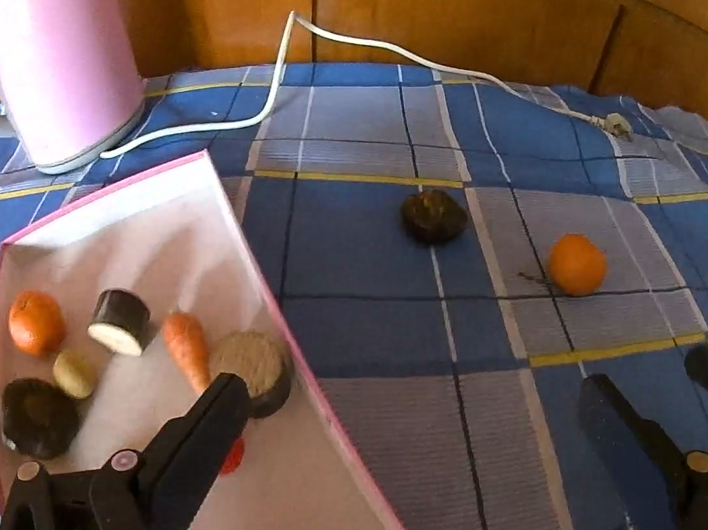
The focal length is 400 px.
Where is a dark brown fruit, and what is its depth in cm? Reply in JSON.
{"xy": [434, 215], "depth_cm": 25.7}
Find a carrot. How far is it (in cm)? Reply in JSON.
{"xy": [188, 348], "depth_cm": 16.8}
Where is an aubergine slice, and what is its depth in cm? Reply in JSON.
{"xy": [120, 322], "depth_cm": 15.9}
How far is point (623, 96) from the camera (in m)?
0.512
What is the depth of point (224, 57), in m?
0.406
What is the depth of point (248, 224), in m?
0.251
